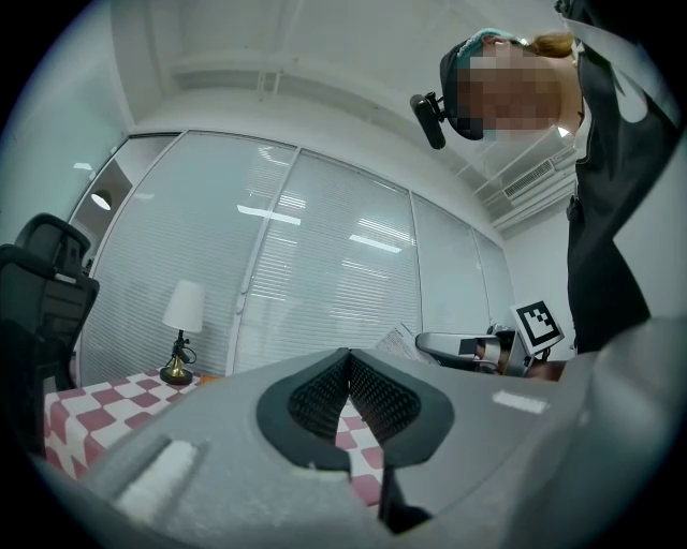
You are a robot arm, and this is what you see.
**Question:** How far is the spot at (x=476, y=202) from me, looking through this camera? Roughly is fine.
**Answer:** 83 in

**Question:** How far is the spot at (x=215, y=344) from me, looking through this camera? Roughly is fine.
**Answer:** 23 in

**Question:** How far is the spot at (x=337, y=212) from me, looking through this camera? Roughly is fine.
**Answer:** 41 in

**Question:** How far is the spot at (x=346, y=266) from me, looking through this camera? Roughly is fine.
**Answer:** 37 in

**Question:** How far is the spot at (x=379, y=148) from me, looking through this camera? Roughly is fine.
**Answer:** 58 in

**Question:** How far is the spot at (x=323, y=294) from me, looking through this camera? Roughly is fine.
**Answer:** 33 in

